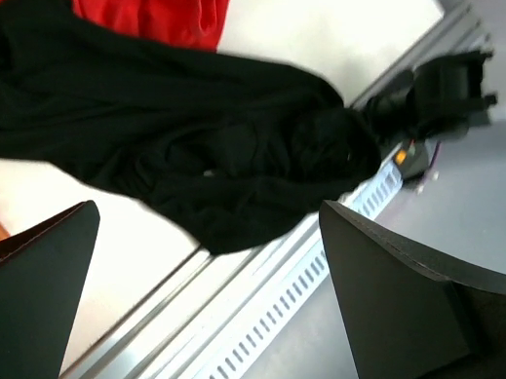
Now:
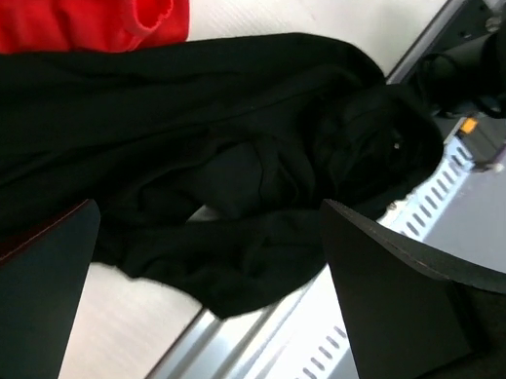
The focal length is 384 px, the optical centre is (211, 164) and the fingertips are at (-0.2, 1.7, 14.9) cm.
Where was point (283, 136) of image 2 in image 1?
[270, 132]
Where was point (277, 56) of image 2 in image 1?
[272, 75]
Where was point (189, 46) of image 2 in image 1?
[218, 56]
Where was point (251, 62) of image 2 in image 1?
[255, 76]
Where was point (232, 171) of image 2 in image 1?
[237, 140]
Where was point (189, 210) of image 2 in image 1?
[200, 169]
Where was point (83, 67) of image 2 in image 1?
[151, 51]
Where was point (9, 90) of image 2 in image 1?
[105, 53]
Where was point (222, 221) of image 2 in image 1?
[224, 177]
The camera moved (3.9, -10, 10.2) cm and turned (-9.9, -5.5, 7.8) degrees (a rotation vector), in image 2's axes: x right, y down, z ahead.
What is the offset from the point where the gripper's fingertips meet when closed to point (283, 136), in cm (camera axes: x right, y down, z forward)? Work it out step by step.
In image 1: (270, 132)
Lens distortion: small
Corrected for the turn = (270, 132) rotated by (9.9, 5.5, -7.8) degrees = (301, 52)
Disparity in y = 52 - 136 = -84 px
Pixels from centre = 52 - 164 = -112 px
Depth = (focal length · move down - pixels from centre · move ahead) / disparity = (384 · (-10) - (-112) · 10.2) / (-84) = (-3840 - (-1142.4)) / (-84) = -2697.6 / (-84) = 32.1 cm
Right of the camera = (x - centre x) · depth / focal length = (283 - 211) · 32.1 / 384 = 6.0 cm
Down from the camera = (y - centre y) · depth / focal length = (136 - 164) · 32.1 / 384 = -2.3 cm
From the fingertips = (right, down, depth) - fingertips = (6.0, -2.3, 32.1) - (-0.2, 1.7, 14.9) = (6.2, -4.0, 17.2) cm
Between the fingers? no
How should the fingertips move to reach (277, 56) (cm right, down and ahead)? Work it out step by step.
In image 1: (272, 75)
Lens distortion: small
Corrected for the turn = (272, 75) rotated by (9.9, 5.5, -7.8) degrees = (297, -12)
Disparity in y = -12 - 56 = -68 px
Pixels from centre = -12 - 164 = -176 px
Depth = (focal length · move down - pixels from centre · move ahead) / disparity = (384 · (-10) - (-176) · 10.2) / (-68) = (-3840 - (-1795.2)) / (-68) = -2044.8 / (-68) = 30.1 cm
Right of the camera = (x - centre x) · depth / focal length = (277 - 211) · 30.1 / 384 = 5.2 cm
Down from the camera = (y - centre y) · depth / focal length = (56 - 164) · 30.1 / 384 = -8.5 cm
From the fingertips = (right, down, depth) - fingertips = (5.2, -8.5, 30.1) - (-0.2, 1.7, 14.9) = (5.4, -10.2, 15.2) cm
Between the fingers? no
